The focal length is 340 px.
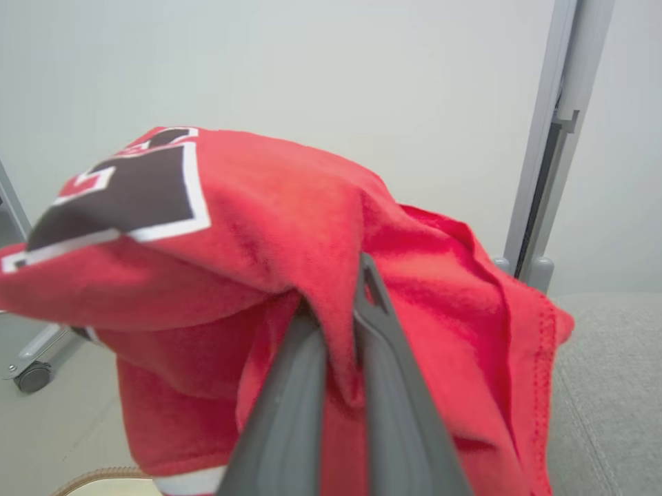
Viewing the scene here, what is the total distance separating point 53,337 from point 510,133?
38.88 inches

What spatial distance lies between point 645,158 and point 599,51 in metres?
0.187

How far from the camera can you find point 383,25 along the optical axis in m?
0.455

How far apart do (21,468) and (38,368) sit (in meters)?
0.204

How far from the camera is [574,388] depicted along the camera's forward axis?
261 mm

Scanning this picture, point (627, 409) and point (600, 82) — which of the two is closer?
point (627, 409)

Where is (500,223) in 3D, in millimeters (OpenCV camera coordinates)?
(297, -43, 574)

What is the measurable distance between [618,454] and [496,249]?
1.413 ft

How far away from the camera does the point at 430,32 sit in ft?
1.478

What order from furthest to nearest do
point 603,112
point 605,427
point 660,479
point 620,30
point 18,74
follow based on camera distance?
point 18,74, point 603,112, point 620,30, point 605,427, point 660,479

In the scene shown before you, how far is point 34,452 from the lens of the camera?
59.1 centimetres

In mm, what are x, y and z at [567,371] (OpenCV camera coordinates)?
(203, 107, 276)

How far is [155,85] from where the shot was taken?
53.9 centimetres

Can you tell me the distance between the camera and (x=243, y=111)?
0.541 m

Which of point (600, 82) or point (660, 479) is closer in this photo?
point (660, 479)

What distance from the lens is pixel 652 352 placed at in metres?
0.261

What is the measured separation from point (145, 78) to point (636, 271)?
91.4 centimetres

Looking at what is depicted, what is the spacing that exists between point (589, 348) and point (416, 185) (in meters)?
0.351

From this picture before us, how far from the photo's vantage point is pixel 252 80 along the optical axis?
51.6 cm

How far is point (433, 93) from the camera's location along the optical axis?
48.8cm

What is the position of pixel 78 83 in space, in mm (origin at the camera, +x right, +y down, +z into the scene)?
(-413, -270, 554)

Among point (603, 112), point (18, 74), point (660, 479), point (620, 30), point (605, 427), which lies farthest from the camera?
point (18, 74)

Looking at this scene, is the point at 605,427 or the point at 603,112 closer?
the point at 605,427
